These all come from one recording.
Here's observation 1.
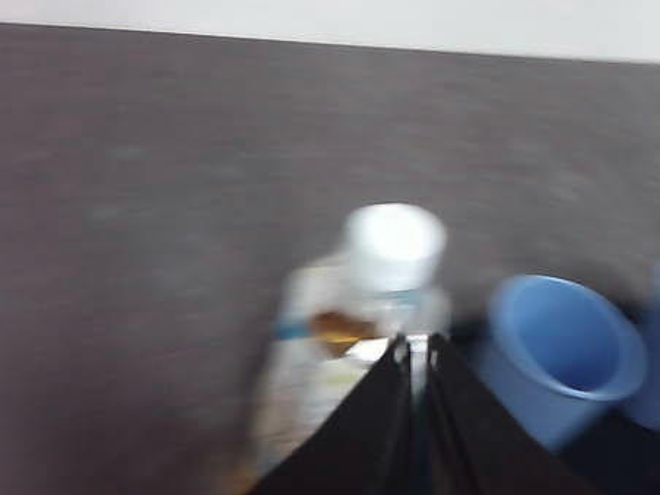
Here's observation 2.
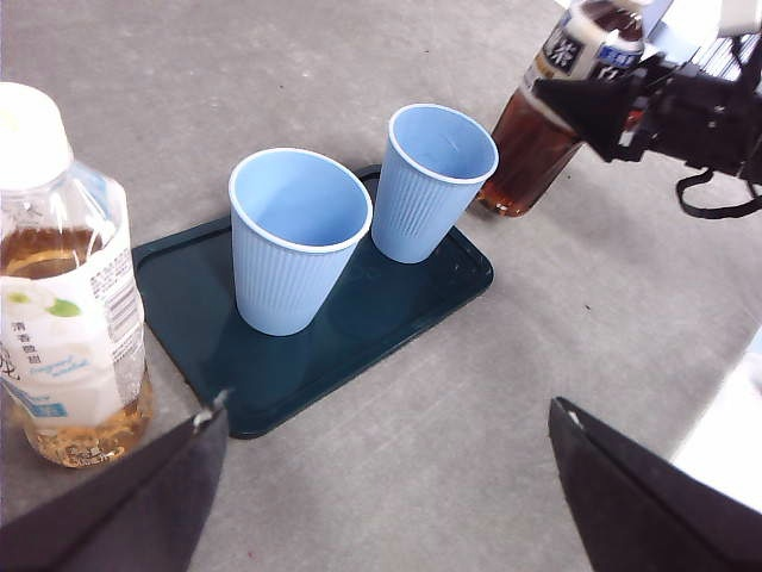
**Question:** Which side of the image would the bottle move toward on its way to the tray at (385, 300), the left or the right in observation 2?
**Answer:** right

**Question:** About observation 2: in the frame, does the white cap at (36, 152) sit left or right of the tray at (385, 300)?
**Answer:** left

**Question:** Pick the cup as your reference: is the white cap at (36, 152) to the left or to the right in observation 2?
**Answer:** left

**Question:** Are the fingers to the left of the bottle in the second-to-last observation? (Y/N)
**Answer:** N

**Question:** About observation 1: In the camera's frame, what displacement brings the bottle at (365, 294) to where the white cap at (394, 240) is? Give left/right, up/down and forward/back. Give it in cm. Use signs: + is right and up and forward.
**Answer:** (1.1, 2.0, -0.8)

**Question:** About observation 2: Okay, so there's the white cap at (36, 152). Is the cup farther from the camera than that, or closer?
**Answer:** farther

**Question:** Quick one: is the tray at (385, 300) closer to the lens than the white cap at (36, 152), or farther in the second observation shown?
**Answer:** farther

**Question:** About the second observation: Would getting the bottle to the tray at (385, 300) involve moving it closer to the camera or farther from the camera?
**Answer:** farther

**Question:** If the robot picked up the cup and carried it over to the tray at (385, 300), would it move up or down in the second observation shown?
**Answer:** down

